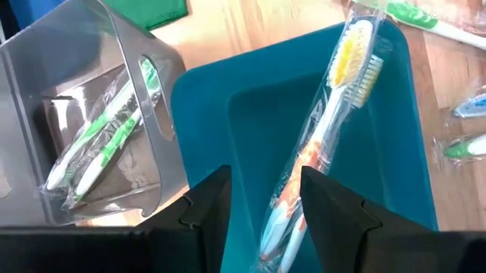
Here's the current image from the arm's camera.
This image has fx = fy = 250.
### sideways move needed to align with the teal bin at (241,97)?
13 millimeters to the left

### the toothbrush at (348,98) less than 39 millimeters from the end effector fingertips
True or false?
false

### how far do I still have to push forward to be even with the teal bin
~108 millimeters

